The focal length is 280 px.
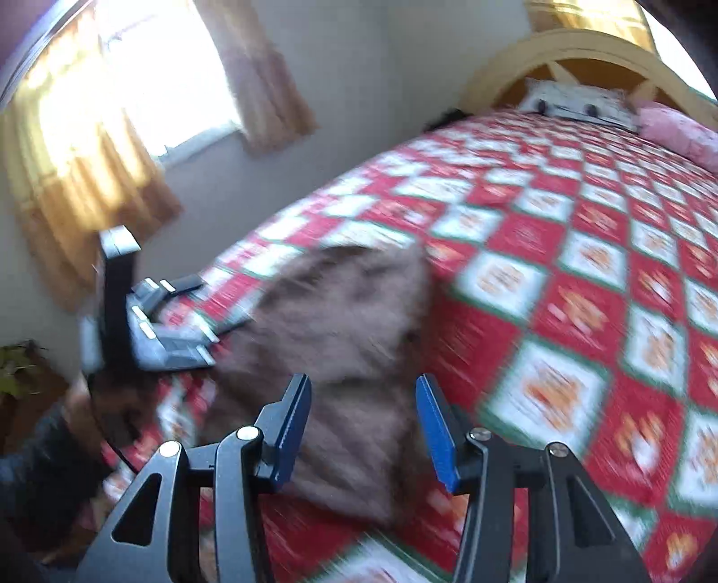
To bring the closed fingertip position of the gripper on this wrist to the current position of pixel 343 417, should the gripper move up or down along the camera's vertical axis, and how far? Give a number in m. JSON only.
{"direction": "down", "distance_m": 0.039}

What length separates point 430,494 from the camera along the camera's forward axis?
0.458 ft

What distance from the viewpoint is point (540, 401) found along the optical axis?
0.158 meters

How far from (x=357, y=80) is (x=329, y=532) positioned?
6.165 ft

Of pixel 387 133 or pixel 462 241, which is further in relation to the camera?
pixel 387 133

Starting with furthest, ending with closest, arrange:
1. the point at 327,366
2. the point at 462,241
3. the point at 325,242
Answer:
1. the point at 325,242
2. the point at 462,241
3. the point at 327,366

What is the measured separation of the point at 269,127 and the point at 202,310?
104.1cm

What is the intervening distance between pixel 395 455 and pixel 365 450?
2.0 cm

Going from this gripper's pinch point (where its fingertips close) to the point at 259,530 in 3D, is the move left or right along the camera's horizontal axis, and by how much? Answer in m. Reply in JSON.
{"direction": "left", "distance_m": 0.023}

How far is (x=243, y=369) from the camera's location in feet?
0.744

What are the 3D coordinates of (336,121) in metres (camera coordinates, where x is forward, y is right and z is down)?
(1.286, -0.131, -1.035)

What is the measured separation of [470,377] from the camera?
0.194 m

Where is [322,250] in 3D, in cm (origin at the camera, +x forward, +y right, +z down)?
(32.4, -4.5, -6.7)

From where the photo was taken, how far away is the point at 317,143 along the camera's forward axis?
127.4 centimetres

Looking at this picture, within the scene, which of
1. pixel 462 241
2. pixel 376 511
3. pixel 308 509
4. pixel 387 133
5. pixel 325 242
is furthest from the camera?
pixel 387 133

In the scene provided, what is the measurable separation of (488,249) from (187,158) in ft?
4.142

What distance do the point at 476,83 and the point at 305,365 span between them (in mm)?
1826

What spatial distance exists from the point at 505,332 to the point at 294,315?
196 mm

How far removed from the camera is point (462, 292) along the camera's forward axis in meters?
0.261

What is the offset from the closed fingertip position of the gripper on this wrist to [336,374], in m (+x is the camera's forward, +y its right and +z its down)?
(0.073, -0.019, 0.014)

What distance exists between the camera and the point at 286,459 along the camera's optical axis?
0.074 m

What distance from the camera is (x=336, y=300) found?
265 mm

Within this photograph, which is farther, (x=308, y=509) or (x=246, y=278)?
(x=246, y=278)

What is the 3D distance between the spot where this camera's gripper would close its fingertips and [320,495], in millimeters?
91

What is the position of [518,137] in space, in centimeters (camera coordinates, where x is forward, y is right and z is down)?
(60.7, 47.4, -50.5)

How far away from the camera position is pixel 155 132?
2.579ft

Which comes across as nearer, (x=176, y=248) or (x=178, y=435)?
(x=178, y=435)
